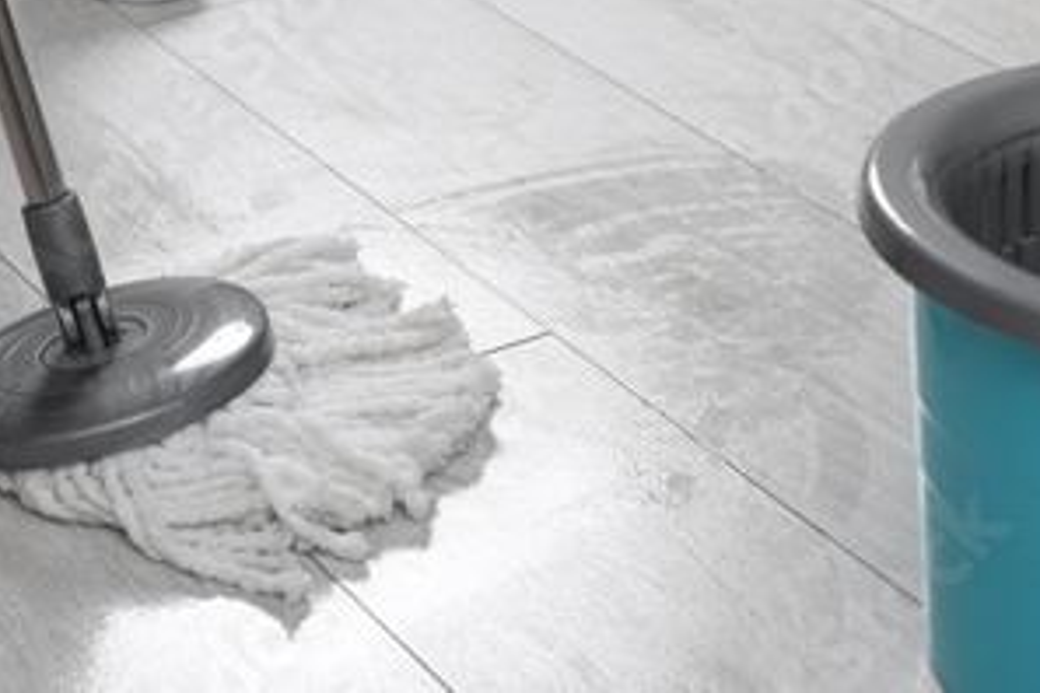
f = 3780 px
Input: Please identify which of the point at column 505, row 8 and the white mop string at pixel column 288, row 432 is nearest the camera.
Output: The closer one is the white mop string at pixel column 288, row 432.
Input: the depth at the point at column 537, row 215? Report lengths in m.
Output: The point at column 537, row 215 sits about 2.311 m away.
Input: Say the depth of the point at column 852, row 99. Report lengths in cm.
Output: It's roughly 242.7 cm from the lens.
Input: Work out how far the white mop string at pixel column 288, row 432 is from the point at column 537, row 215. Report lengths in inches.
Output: That's roughly 12.6 in.
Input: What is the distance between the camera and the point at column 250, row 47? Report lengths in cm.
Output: Somewhere near 257.2 cm.
